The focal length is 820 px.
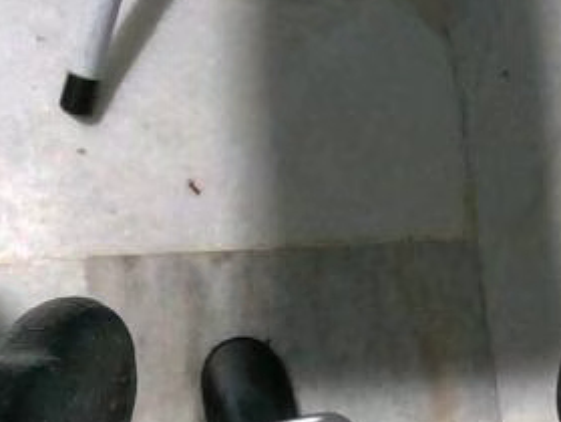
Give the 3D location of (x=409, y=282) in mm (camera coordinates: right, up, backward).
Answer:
(103, -59, -653)

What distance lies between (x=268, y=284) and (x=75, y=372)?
0.568m

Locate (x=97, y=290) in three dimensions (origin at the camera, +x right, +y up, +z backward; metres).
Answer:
(-0.144, -0.064, -0.642)

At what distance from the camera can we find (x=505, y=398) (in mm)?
641

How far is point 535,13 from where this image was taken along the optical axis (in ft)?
2.268

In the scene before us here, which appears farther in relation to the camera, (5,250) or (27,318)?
(5,250)

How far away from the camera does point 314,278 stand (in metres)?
0.650

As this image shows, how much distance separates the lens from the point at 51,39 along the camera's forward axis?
0.668 metres

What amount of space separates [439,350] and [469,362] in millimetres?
26

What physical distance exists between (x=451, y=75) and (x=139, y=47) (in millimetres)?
255

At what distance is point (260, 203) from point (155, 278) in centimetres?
10.2

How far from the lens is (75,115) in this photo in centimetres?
65.8

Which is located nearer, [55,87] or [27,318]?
[27,318]

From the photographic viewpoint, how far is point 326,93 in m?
0.674

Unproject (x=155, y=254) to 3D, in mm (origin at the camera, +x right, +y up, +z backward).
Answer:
(-99, -36, -647)

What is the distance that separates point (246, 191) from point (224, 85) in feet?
0.290

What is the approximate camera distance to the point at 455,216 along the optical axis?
0.664 metres

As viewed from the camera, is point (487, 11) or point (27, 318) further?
point (487, 11)

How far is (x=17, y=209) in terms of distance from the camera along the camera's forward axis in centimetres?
64.7

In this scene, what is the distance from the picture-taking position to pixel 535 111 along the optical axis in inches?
26.75

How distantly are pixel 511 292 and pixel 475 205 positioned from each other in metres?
0.076
